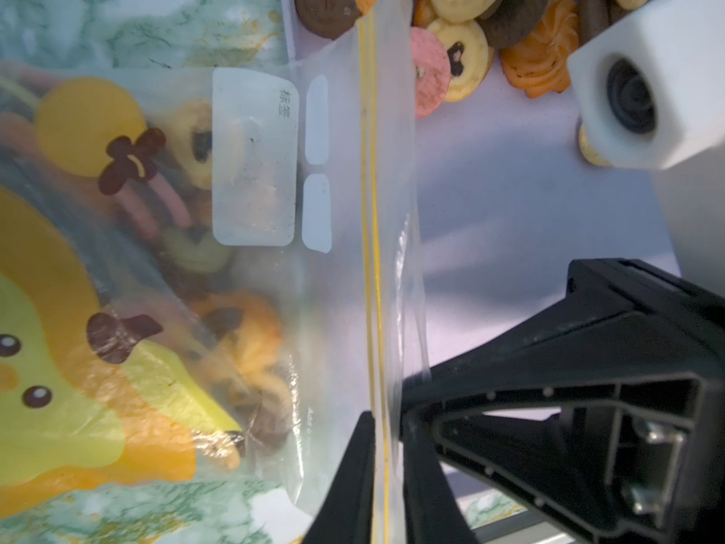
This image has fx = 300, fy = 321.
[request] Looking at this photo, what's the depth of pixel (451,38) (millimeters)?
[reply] About 120 millimeters
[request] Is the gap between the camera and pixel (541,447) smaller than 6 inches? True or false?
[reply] True
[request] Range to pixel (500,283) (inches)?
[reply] About 6.5 inches
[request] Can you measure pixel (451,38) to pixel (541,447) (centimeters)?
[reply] About 14.8 centimeters
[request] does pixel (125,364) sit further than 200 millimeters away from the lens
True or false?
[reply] False
